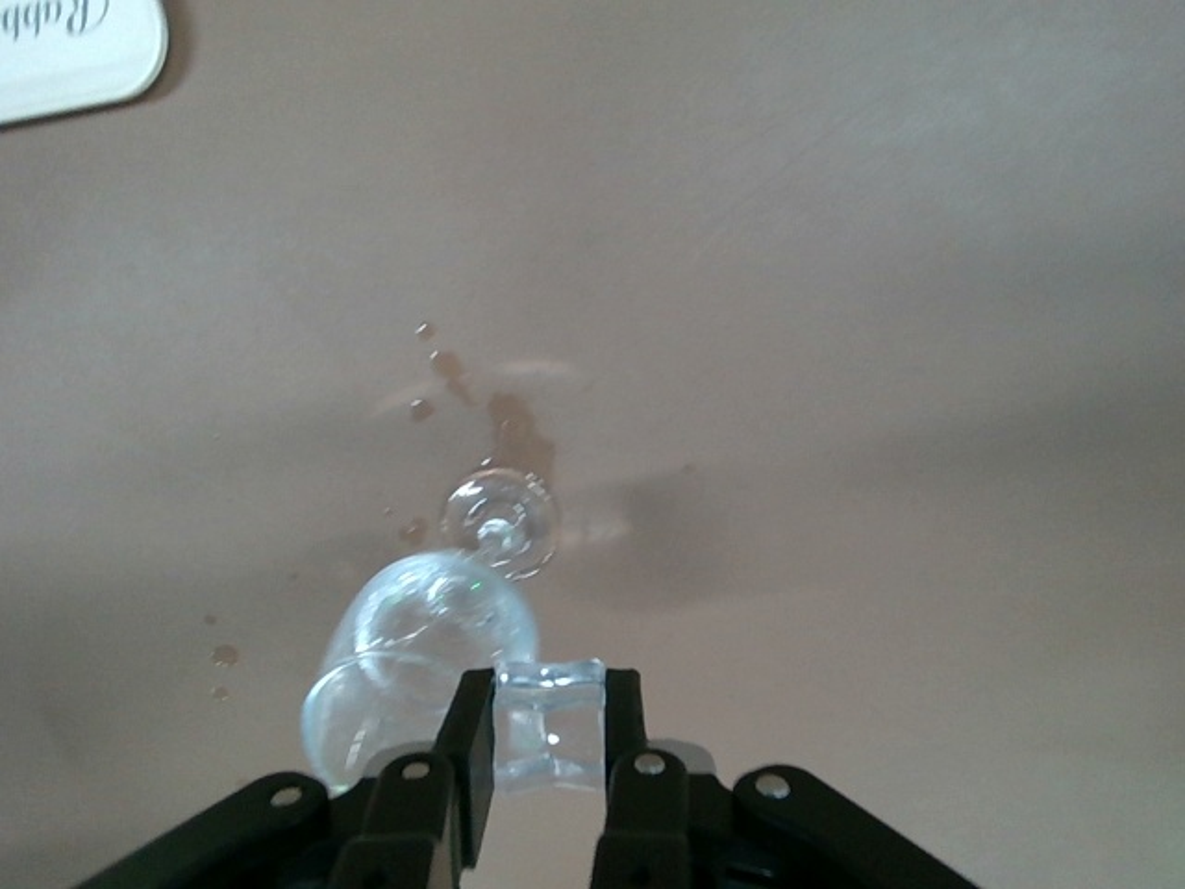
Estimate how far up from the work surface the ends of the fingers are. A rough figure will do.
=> 25 cm
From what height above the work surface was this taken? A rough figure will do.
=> 39 cm
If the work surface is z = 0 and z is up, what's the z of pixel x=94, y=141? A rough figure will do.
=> 0 cm
